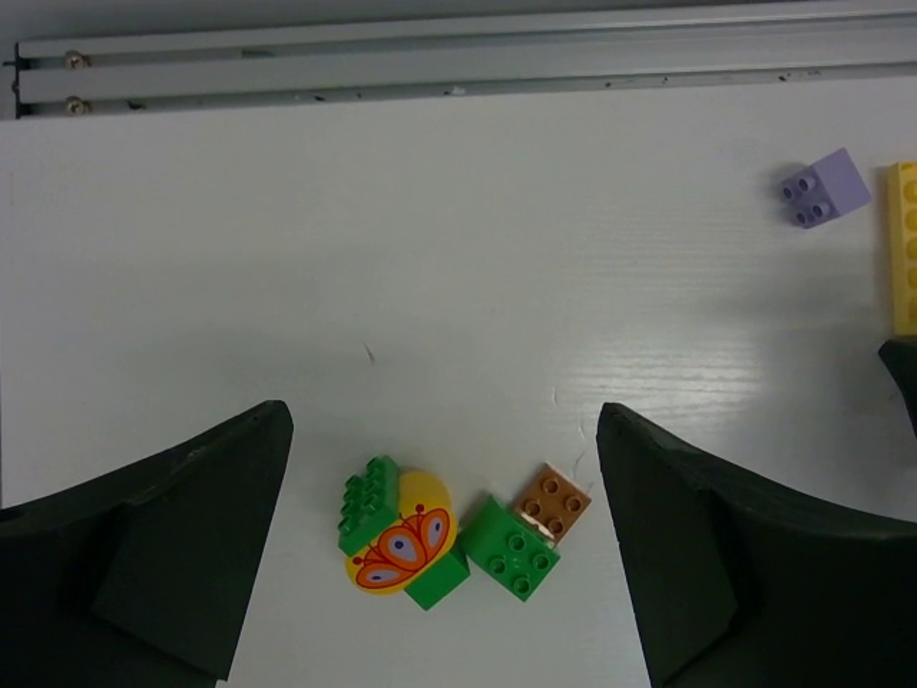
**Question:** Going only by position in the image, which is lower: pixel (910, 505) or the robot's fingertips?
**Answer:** Pixel (910, 505)

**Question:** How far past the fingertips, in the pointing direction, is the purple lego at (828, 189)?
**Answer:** 16.3 cm

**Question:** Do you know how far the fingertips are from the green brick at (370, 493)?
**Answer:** 14.8 cm

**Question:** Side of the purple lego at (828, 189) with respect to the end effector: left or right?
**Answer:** Right

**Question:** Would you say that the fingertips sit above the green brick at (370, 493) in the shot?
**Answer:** Yes

